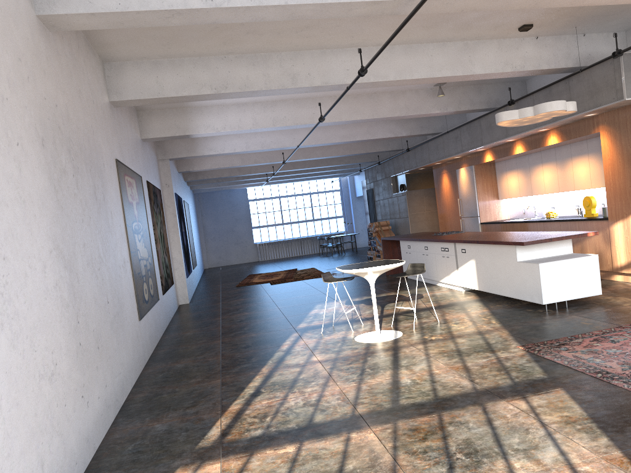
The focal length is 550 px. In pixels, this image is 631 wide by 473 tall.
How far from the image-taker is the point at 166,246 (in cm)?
1184

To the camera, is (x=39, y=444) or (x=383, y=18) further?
(x=383, y=18)

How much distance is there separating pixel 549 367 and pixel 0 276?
436 cm

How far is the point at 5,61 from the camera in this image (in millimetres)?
3470

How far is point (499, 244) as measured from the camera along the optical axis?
26.0ft

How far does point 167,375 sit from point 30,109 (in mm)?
3562

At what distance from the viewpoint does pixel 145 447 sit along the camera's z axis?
4.26 m

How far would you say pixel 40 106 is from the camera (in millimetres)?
4101

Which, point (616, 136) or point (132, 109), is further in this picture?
point (132, 109)

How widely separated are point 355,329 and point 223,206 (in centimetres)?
1938

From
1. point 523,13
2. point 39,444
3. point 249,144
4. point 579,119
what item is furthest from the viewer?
point 249,144

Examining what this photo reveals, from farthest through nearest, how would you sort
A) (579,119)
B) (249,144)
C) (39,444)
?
(249,144) → (579,119) → (39,444)

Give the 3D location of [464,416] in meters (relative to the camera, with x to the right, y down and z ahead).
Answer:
(0.94, 1.26, 4.07)

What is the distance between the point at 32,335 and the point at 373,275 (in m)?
4.26

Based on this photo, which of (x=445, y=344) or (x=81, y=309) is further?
(x=445, y=344)

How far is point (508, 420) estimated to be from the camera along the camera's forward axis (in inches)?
154

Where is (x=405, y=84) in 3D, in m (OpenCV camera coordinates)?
(1.01, -2.49, 8.28)

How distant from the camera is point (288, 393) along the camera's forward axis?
5.15 metres

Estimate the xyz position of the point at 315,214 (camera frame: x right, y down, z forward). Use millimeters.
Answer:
(-1166, -1702, 26983)

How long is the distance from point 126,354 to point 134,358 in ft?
1.38

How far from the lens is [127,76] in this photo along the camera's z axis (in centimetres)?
715

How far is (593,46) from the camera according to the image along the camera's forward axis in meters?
8.59

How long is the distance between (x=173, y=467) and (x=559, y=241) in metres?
6.15
